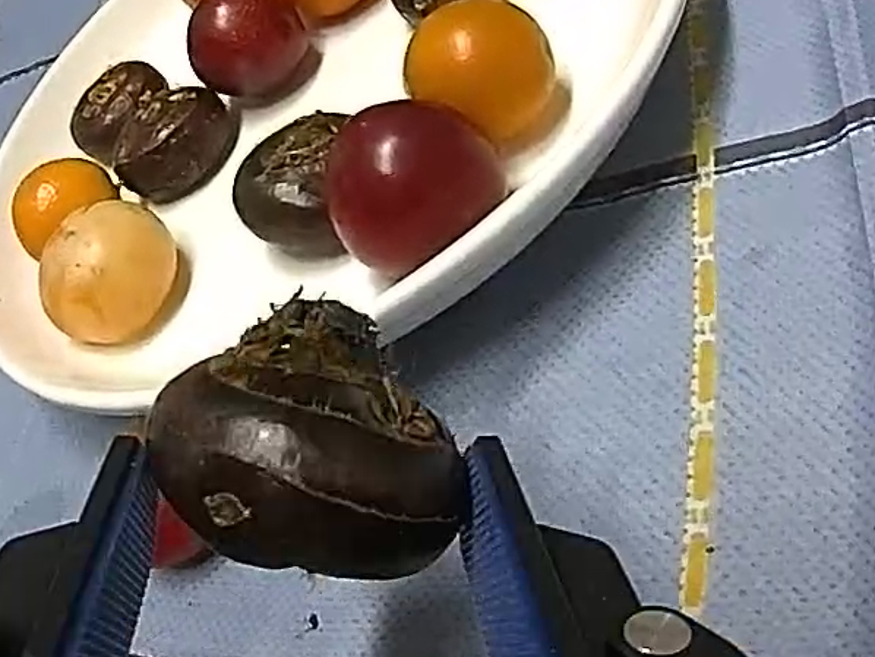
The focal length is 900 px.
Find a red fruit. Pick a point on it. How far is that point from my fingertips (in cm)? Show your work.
Where the fingertips would meet: pixel (318, 481), depth ≈ 12.9 cm
Red fruit: pixel (414, 177), depth ≈ 18.9 cm
Forward = object depth - fingertip depth = 18.9 - 12.9 = 6.0 cm
Right of the fingertips ≈ 2.1 cm
Down from the fingertips ≈ -4.8 cm
Straight-line distance = sqrt(forward^2 + right^2 + down^2) = sqrt(6.0^2 + 2.1^2 + (-4.8)^2) = 8.0 cm
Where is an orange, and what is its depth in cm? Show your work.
Pixel: (479, 57)
Edges: (418, 26), (554, 101)
Size in pixels = sqrt((554 - 418)^2 + (101 - 26)^2) = 155 px
Actual size ≈ 3.8 cm
Distance = focal length * actual size / size in pixels = 900 * 3.8 / 155 = 22.1 cm
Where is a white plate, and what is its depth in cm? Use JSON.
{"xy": [609, 18], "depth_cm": 23.2}
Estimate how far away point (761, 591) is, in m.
0.135
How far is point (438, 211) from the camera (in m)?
0.189
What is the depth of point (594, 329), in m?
0.189
